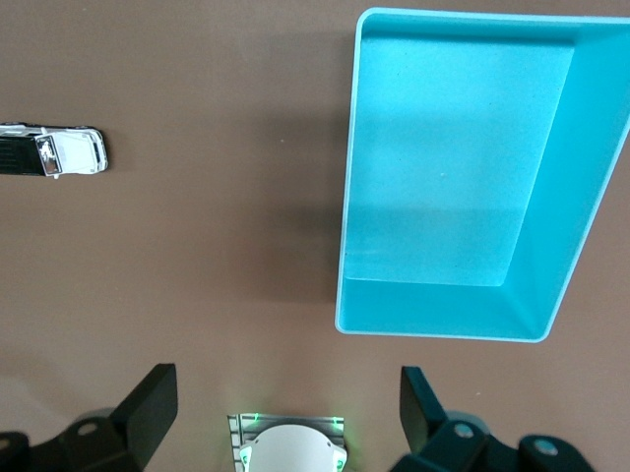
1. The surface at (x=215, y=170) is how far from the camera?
That's 0.454 m.
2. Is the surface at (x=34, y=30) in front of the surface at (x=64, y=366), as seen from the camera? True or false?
true
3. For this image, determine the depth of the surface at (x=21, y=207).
It's 0.485 m away.
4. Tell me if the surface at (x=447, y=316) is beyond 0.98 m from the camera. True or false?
false
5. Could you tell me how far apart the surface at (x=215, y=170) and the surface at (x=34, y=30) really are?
I'd say 0.227 m.
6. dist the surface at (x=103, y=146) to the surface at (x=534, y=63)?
About 0.480 m apart.
